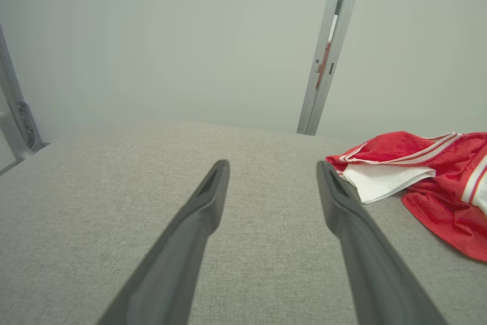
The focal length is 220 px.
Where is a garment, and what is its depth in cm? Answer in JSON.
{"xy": [463, 201], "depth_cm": 26.2}
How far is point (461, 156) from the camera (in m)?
0.284
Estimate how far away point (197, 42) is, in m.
0.667
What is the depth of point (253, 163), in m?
0.351
